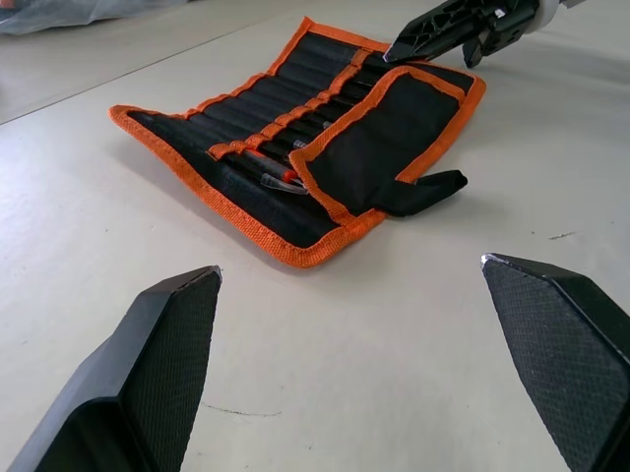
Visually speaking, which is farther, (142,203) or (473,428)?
(142,203)

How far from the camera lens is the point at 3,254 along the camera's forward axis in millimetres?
167

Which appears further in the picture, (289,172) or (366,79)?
(366,79)

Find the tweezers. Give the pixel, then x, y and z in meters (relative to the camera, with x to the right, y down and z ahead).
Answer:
[278,165], at (-0.021, -0.038, 0.215)

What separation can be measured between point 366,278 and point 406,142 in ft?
0.36

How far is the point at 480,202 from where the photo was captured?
0.21 meters

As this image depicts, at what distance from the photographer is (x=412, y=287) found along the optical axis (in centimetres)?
16.7

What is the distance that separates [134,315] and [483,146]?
239mm

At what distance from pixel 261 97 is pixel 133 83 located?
0.330 ft

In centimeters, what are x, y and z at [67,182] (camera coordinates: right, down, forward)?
(-13.2, -2.8, 20.4)

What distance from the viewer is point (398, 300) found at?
162 mm

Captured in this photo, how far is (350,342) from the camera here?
14.7 cm

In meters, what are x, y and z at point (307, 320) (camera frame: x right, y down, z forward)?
(-0.003, 0.034, 0.153)

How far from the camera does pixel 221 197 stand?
192mm

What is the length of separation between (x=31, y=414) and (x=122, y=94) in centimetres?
22.4

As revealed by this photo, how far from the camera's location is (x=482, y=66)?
1.088 feet

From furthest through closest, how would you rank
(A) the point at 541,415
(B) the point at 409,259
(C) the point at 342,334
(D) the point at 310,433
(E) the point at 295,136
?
(E) the point at 295,136 → (B) the point at 409,259 → (C) the point at 342,334 → (D) the point at 310,433 → (A) the point at 541,415

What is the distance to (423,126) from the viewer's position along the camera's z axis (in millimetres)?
251
